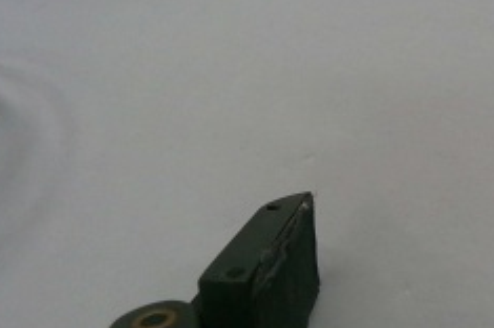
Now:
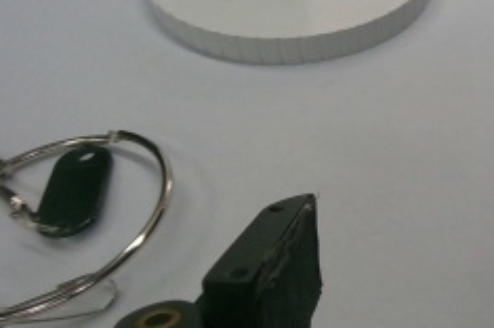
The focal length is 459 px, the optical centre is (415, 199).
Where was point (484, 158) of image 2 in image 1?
[451, 44]
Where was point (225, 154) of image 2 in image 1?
[90, 71]
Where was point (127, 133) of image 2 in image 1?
out of view
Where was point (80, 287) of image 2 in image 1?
out of view
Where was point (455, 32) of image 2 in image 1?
out of view
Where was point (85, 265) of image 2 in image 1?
out of view
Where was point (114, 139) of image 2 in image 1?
out of view
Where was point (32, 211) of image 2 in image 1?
out of view
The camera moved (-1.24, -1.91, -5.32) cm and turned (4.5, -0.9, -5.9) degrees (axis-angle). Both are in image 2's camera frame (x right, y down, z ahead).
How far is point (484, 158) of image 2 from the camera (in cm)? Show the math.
Match in image 1: (451, 44)
Lens distortion: small
Corrected for the turn = (451, 44) rotated by (-4.5, 0.9, 5.9) degrees = (471, 88)
Parallax in y = 88 - 158 = -70 px
Pixels from centre = 88 - 199 = -111 px
Depth = (focal length * move down - pixels from centre * move ahead) / parallax = (459 * (-1.91) - (-111) * (-5.32)) / (-70) = (-876.69 - 590.52) / (-70) = -1467.21 / (-70) = 21.0 cm
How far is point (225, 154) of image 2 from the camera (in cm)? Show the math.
Match in image 1: (90, 71)
Lens distortion: small
Corrected for the turn = (90, 71) rotated by (-4.5, 0.9, 5.9) degrees = (120, 79)
Parallax in x = 120 - 225 = -105 px
Pixels from centre = 120 - 415 = -295 px
Depth = (focal length * move right - pixels from centre * move ahead) / parallax = (459 * (-1.24) - (-295) * (-5.32)) / (-105) = (-569.16 - 1569.4) / (-105) = -2138.56 / (-105) = 20.4 cm
